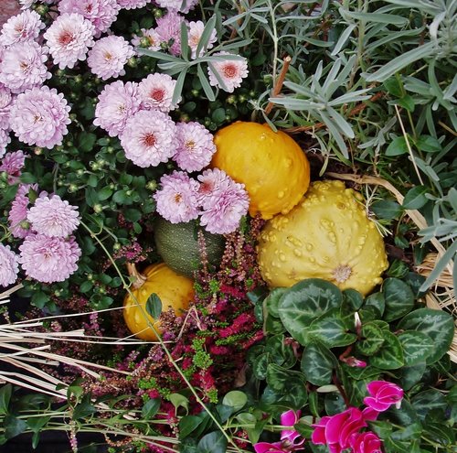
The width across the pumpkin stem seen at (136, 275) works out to 0.3 in.
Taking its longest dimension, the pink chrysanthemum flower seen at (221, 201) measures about 1.9 in.
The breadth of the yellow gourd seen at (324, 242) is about 3.7 in.
